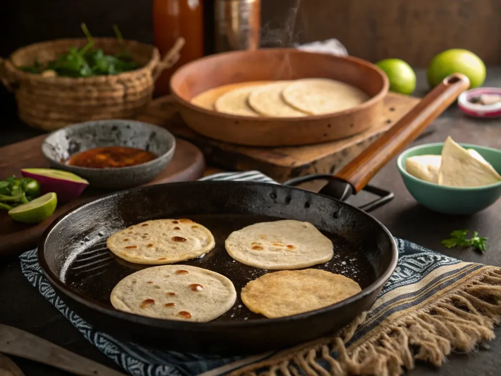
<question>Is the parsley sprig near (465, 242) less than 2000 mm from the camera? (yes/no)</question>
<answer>yes</answer>
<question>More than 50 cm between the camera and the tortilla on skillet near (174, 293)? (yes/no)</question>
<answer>yes</answer>
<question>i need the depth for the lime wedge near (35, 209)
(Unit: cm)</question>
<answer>84.2 cm</answer>
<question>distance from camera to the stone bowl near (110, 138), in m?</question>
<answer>1.018 m</answer>
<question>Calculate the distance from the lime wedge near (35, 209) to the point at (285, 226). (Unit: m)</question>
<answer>0.232 m</answer>
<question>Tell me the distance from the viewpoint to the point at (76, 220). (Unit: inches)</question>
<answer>32.1 in</answer>
